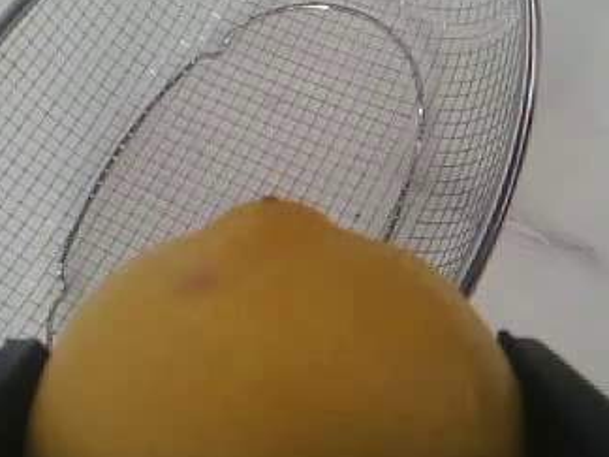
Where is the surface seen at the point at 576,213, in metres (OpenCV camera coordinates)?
(0.107, -0.006, 0.372)

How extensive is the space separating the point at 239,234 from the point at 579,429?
0.039 m

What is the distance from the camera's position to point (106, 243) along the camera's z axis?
393 mm

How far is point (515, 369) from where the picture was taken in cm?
10.9

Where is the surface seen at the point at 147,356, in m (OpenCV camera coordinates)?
(-0.015, 0.012, 0.091)

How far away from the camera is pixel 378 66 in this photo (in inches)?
16.05

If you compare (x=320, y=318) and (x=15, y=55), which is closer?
(x=320, y=318)

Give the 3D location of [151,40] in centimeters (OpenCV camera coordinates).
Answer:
(-7.0, -8.6, 41.4)

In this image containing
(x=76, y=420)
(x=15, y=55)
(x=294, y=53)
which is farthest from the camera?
(x=294, y=53)

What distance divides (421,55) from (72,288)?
0.592 feet

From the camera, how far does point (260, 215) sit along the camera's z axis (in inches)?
4.09

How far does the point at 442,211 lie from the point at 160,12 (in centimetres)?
15.6

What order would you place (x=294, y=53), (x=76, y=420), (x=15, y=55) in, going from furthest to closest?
(x=294, y=53), (x=15, y=55), (x=76, y=420)

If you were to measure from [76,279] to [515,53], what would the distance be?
200mm

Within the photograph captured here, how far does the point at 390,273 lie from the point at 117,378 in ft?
0.099

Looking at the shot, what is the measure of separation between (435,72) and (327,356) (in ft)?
1.061

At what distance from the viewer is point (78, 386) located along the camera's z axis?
94mm

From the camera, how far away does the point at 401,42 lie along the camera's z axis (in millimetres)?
408

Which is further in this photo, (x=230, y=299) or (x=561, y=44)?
(x=561, y=44)

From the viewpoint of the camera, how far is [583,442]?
9.2 centimetres

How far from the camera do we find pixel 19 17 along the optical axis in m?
0.376

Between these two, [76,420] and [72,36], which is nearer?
[76,420]

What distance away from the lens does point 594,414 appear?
98mm
